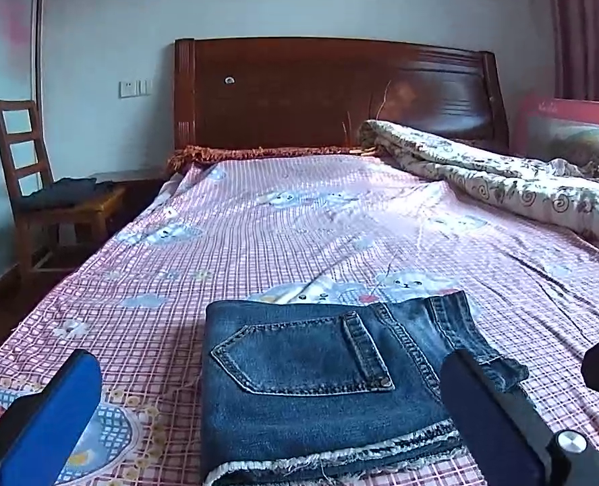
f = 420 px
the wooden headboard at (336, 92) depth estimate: 191 centimeters.
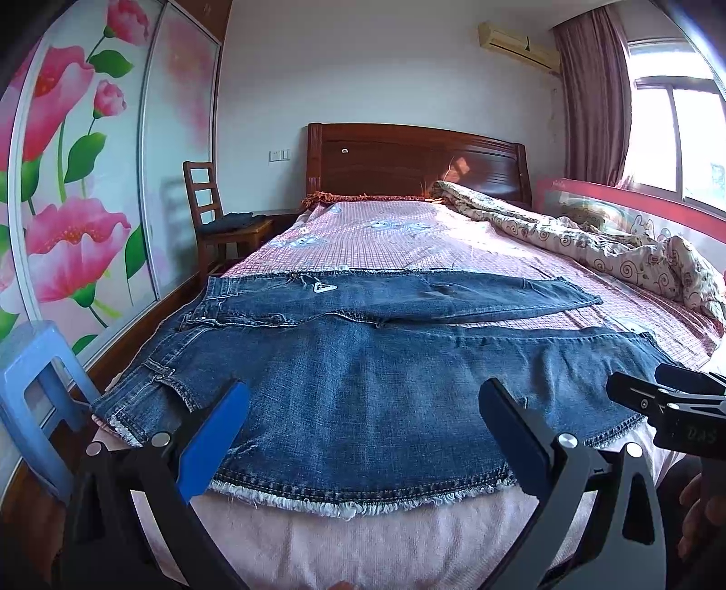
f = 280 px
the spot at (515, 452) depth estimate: 7 centimeters.
